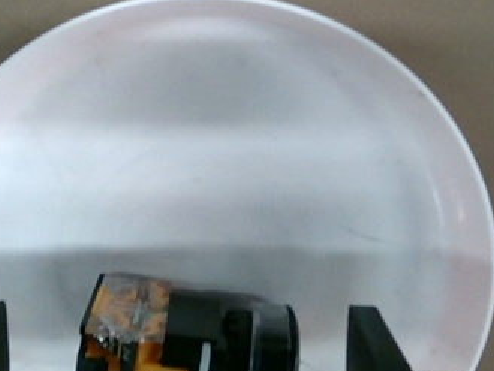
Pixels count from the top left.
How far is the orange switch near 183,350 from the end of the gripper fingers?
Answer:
Roughly 12 mm
